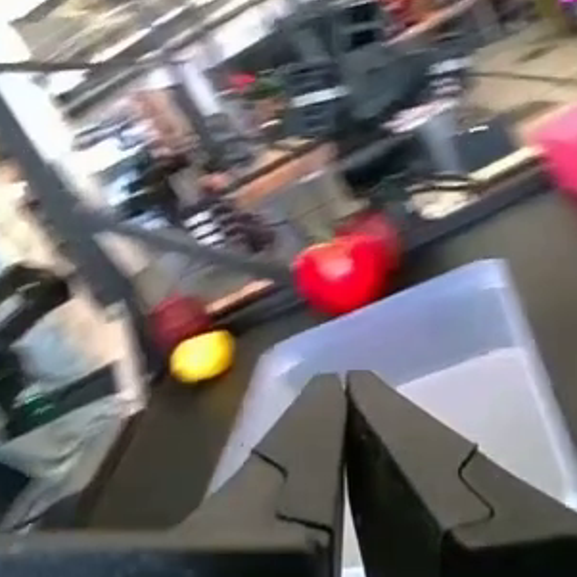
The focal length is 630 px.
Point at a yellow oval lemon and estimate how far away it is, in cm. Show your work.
Pixel: (200, 361)
Edges: (172, 365), (233, 349)
Size in the image = √((233 − 172)² + (365 − 349)²) = 63 px
Physical size ≈ 7.0 cm
Distance from the camera = focal length × physical size ÷ size in the image = 630 × 7.0 ÷ 63 = 70.0 cm
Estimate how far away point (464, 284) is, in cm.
44.9
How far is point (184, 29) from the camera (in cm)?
404.8
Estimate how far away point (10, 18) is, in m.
4.591
